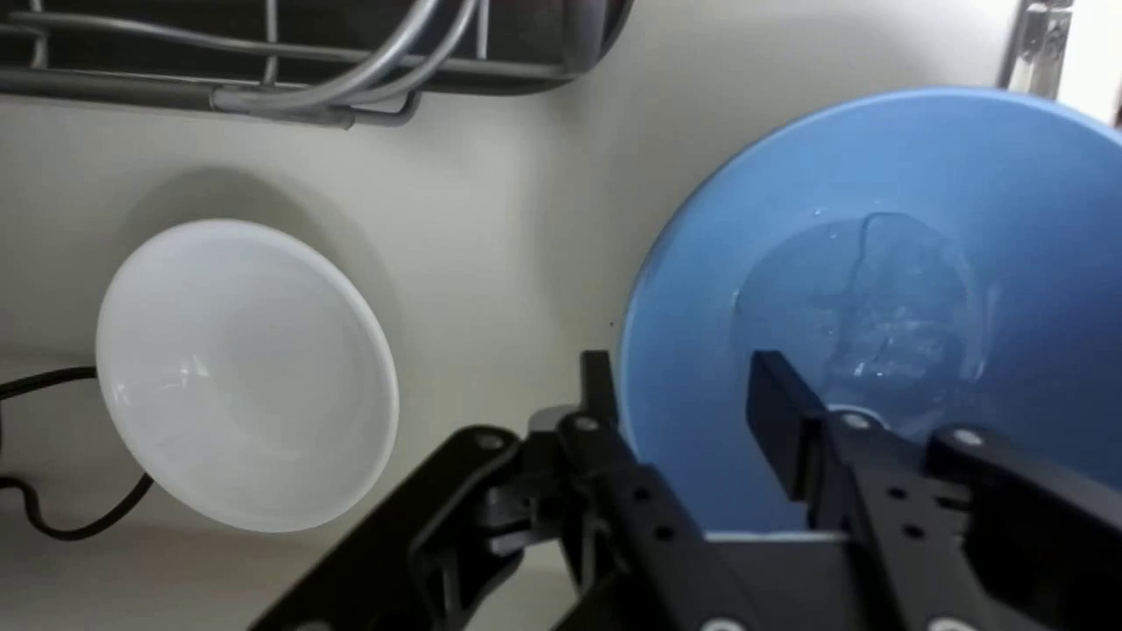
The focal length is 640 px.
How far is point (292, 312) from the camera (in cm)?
28.6
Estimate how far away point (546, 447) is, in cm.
12.6
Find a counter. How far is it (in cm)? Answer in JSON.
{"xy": [491, 264], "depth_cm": 27.1}
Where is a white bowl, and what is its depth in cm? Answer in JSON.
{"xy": [246, 378], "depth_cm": 29.9}
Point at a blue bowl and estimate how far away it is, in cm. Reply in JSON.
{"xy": [701, 289], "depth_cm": 21.9}
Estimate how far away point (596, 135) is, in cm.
25.0
